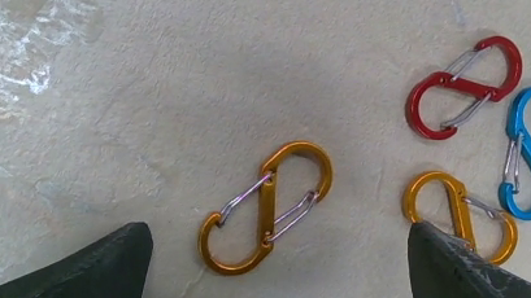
If I'm looking into the lens and want the blue clip seen at (522,144) moved next to the orange carabiner seen at (300,148), do I move it to my left or right? -> right
If the image were rotated by two quarter turns, would the blue clip seen at (522,144) sit on the right or left? -> left
